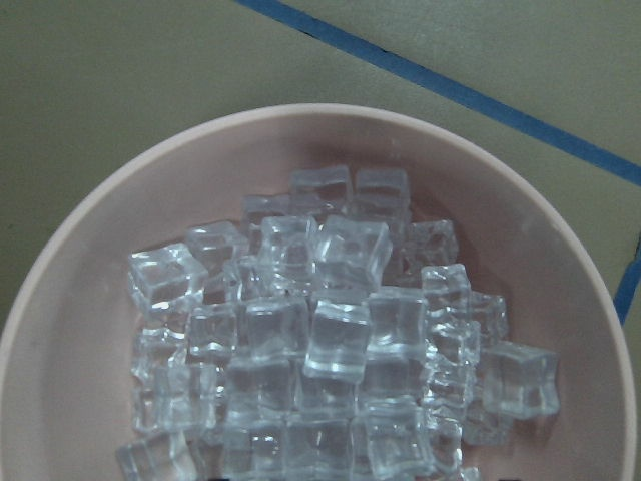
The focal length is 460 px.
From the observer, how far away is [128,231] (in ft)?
0.550

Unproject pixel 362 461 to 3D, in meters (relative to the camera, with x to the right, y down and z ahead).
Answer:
(0.016, 0.088, 0.184)

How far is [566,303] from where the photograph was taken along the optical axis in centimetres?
16.3

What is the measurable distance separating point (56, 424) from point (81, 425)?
0.53 inches

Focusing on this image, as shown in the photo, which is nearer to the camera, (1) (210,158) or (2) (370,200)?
(1) (210,158)

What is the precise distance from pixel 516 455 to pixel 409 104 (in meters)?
0.173

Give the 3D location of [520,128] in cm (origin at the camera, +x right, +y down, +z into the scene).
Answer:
(10.6, -5.9, 24.7)

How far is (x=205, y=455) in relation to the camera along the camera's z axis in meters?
0.190

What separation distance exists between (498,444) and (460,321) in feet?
0.186

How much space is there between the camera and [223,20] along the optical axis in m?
0.243

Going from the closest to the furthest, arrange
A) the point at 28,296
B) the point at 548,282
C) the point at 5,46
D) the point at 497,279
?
the point at 28,296 → the point at 548,282 → the point at 497,279 → the point at 5,46

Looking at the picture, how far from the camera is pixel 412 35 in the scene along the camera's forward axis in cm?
24.7

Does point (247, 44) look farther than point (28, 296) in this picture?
Yes

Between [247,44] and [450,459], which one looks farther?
[247,44]

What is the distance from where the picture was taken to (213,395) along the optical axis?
0.616 ft

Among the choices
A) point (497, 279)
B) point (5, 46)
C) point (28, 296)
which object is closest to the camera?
point (28, 296)

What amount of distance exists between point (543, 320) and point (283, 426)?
108 millimetres

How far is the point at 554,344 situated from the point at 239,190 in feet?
0.449

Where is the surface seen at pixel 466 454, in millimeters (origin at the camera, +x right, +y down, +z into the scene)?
(62, 92, 198)

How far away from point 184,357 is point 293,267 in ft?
0.201

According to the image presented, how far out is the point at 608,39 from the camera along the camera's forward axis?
251mm

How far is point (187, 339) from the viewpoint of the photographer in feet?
0.629

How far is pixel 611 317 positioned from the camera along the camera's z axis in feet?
0.488
